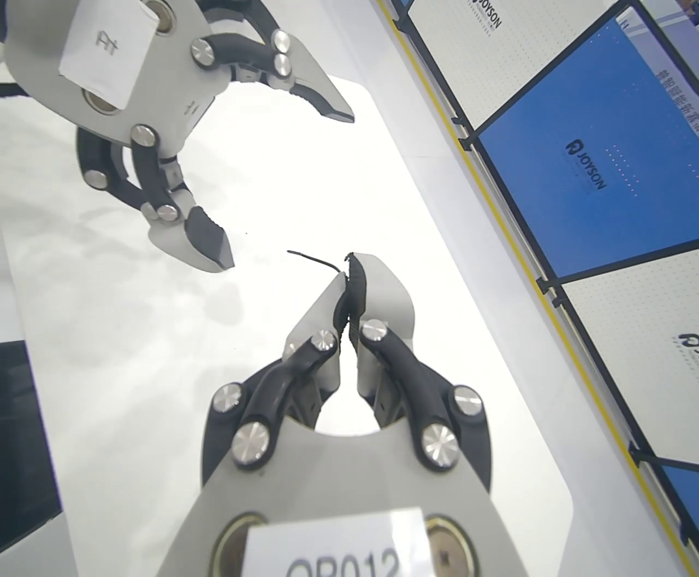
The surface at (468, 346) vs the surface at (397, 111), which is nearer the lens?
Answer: The surface at (468, 346)
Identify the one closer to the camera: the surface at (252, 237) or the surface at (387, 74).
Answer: The surface at (252, 237)
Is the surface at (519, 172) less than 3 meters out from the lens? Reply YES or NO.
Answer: YES
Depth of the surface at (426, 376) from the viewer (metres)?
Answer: Around 0.07 meters
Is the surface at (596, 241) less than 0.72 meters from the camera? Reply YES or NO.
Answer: NO
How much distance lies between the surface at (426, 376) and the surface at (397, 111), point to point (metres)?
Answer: Around 2.14 meters
